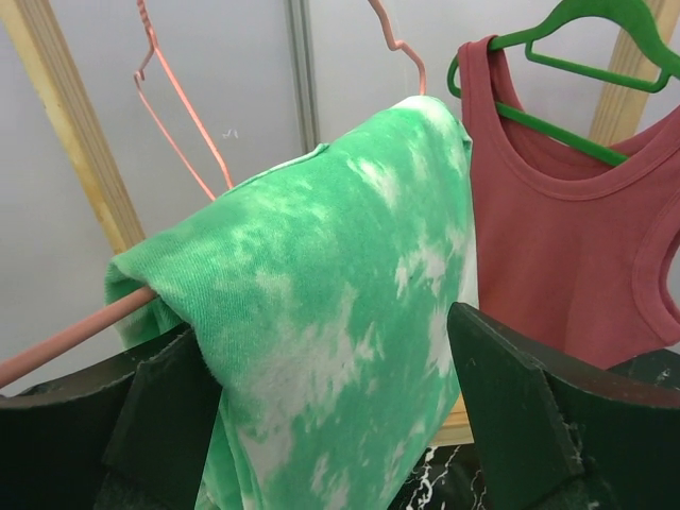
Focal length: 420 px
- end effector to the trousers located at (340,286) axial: 1.0 cm.
